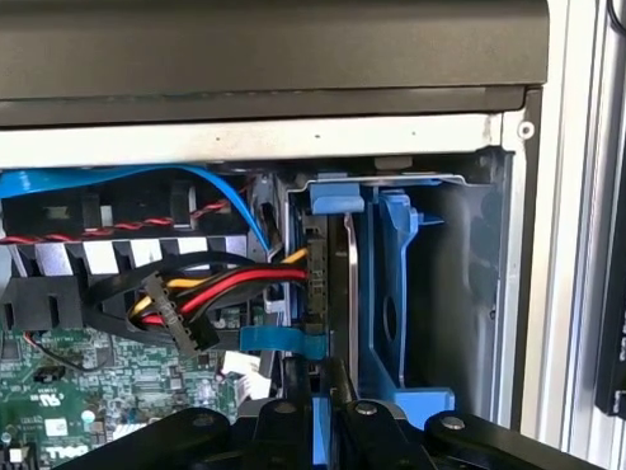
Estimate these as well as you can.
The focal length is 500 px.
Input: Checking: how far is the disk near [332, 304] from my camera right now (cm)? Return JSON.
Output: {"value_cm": 17.5}
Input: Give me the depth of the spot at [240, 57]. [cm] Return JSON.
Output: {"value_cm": 13.8}
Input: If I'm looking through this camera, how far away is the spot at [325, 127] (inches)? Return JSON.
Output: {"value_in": 5.7}
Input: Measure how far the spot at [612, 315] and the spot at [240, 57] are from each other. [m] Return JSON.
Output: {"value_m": 0.321}
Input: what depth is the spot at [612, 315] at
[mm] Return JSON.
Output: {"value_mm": 347}
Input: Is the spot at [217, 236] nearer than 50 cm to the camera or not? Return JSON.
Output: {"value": true}
